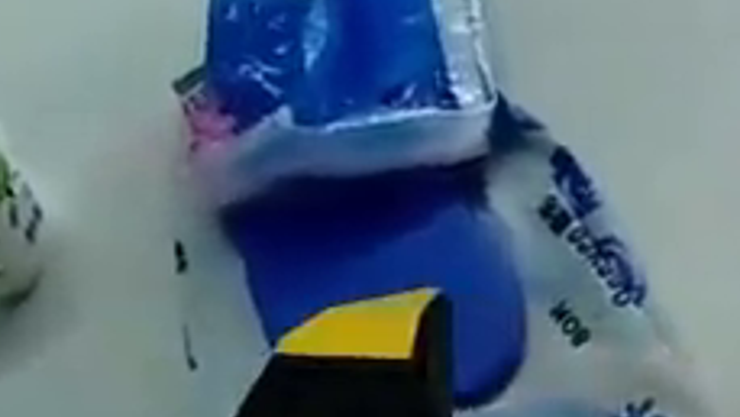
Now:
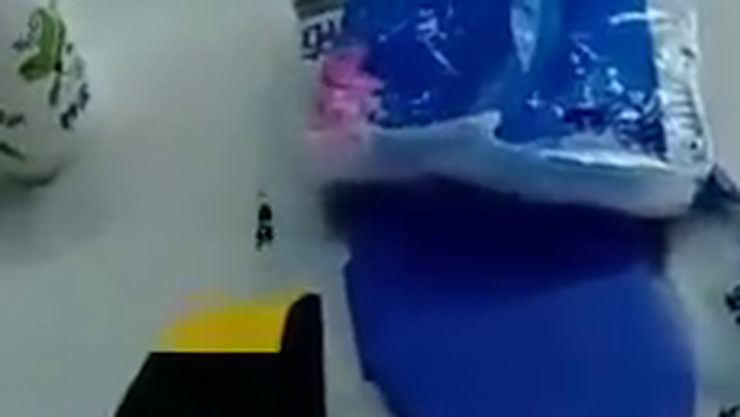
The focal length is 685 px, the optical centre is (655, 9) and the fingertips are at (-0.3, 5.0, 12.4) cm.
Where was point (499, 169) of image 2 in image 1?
[322, 154]
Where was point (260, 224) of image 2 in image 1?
[177, 260]
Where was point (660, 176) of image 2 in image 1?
[454, 122]
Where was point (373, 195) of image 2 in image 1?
[249, 210]
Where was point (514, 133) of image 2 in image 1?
[315, 118]
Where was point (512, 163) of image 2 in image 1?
[327, 145]
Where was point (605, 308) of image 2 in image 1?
[440, 245]
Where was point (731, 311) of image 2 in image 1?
[545, 221]
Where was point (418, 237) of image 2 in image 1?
[289, 231]
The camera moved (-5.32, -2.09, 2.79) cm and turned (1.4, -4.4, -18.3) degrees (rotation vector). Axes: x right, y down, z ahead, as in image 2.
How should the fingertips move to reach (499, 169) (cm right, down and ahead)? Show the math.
In image 1: (322, 154)
Lens distortion: too large to triangulate
Depth by eye ≈ 15.0 cm
Right of the camera ≈ -3.6 cm
Down from the camera ≈ 3.6 cm
From the fingertips = (right, down, depth) − fingertips = (-3.6, 3.6, 15.0) − (-0.3, 5.0, 12.4) = (-3.3, -1.4, 2.6) cm
Between the fingers? no
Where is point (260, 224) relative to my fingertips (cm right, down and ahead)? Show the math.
In image 1: (177, 260)
Lens distortion: too large to triangulate
Depth by eye ≈ 14.7 cm
Right of the camera ≈ -10.1 cm
Down from the camera ≈ 5.5 cm
From the fingertips = (right, down, depth) − fingertips = (-10.1, 5.5, 14.7) − (-0.3, 5.0, 12.4) = (-9.8, 0.5, 2.3) cm
Between the fingers? no
